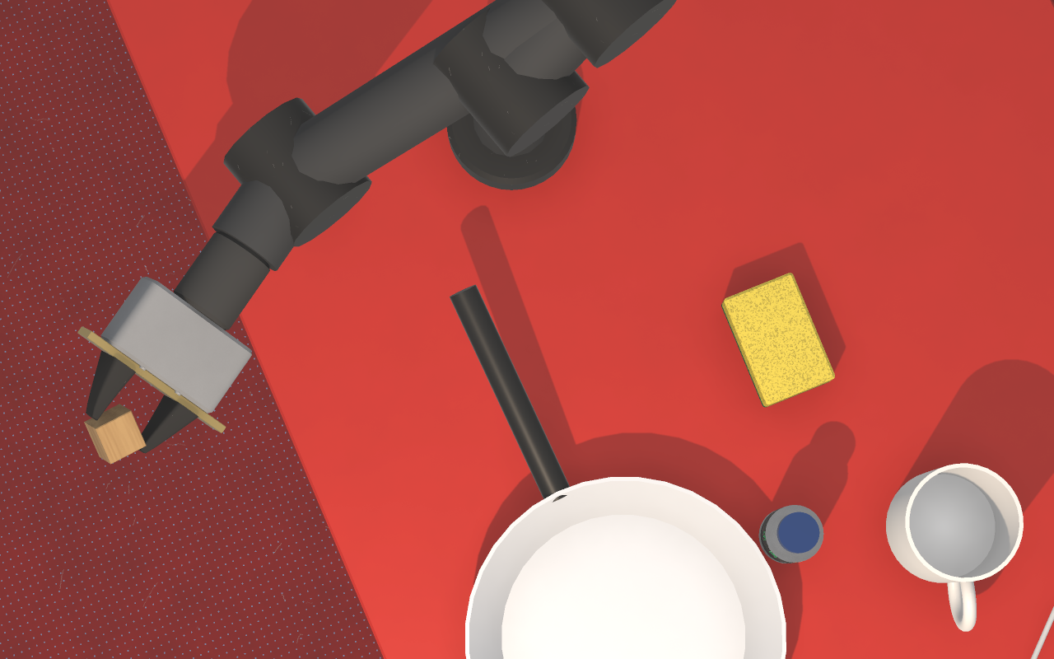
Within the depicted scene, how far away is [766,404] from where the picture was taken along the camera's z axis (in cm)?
192.9

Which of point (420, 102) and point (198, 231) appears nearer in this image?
point (420, 102)

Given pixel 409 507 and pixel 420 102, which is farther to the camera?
pixel 409 507

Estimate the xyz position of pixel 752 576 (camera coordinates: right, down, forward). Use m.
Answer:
(0.170, 0.186, 1.913)

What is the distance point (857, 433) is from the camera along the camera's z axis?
1952 mm

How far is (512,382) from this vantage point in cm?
189.5

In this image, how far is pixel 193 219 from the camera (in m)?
2.658

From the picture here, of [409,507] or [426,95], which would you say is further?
[409,507]

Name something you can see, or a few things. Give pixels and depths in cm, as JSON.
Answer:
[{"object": "mug", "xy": [955, 530], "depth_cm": 194.0}, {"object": "bottle", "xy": [791, 534], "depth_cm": 185.4}]

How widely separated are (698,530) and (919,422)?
19.1cm

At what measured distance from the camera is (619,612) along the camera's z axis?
1933mm

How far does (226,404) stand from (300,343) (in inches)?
27.37

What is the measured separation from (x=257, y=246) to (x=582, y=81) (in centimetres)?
27.8

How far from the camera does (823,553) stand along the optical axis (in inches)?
76.45

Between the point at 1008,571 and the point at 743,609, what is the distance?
20.6 cm

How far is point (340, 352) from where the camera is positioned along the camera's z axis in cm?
195.8

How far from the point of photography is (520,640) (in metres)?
1.930

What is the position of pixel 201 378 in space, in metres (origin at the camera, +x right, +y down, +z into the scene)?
(-0.241, 0.036, 1.874)
